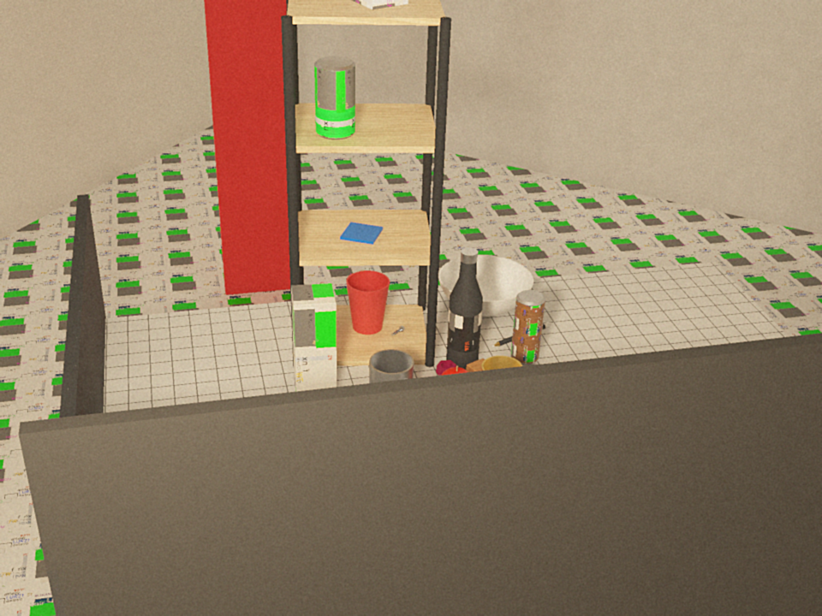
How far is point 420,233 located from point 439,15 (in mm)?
428

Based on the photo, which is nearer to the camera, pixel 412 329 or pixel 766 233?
pixel 412 329

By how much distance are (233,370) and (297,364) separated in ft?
0.571

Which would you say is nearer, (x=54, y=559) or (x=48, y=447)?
(x=48, y=447)

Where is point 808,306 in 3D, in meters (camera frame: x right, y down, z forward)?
(1.516, -0.005, 4.009)

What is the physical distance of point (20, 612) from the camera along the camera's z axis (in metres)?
2.614

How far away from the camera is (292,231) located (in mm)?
1767

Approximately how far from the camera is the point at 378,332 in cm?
200.7

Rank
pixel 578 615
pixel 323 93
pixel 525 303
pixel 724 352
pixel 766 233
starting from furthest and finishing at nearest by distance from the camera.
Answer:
pixel 766 233 → pixel 525 303 → pixel 323 93 → pixel 578 615 → pixel 724 352

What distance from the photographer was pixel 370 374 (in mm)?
1775

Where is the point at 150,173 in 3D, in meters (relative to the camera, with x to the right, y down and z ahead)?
(-1.208, -0.625, 4.876)

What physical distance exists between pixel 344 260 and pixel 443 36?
1.390ft

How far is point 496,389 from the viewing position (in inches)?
44.72

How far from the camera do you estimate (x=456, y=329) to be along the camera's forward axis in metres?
1.883

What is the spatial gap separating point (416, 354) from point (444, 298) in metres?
0.233

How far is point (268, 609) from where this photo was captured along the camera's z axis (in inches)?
48.31

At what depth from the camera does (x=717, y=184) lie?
4.648 m
